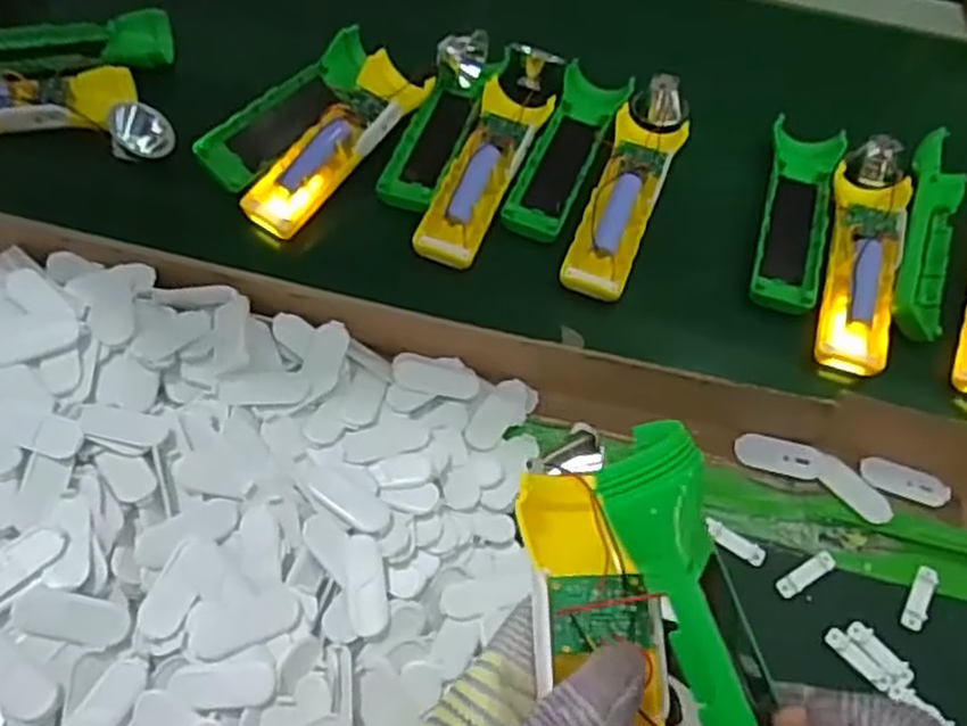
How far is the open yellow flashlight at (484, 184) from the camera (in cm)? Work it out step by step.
Edges: (516, 100), (437, 263)
Physical span ~ 12.7 cm
Apparent span = sqrt((516 - 437)**2 + (263 - 100)**2) = 181 px
Focal length ~ 810 px
Distance = focal length * physical span / apparent span = 810 * 12.7 / 181 = 56.8 cm
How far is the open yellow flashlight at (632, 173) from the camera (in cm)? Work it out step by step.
Edges: (672, 74), (591, 298)
Physical span ~ 16.9 cm
Apparent span = sqrt((672 - 591)**2 + (298 - 74)**2) = 238 px
Distance = focal length * physical span / apparent span = 810 * 16.9 / 238 = 57.5 cm
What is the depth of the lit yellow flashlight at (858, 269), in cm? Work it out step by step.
Edges: (880, 134), (853, 375)
Physical span ~ 16.7 cm
Apparent span = sqrt((880 - 853)**2 + (375 - 134)**2) = 243 px
Distance = focal length * physical span / apparent span = 810 * 16.7 / 243 = 55.7 cm
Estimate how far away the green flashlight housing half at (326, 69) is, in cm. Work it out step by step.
Edges: (208, 173), (359, 31)
Physical span ~ 14.9 cm
Apparent span = sqrt((359 - 208)**2 + (173 - 31)**2) = 207 px
Distance = focal length * physical span / apparent span = 810 * 14.9 / 207 = 58.3 cm
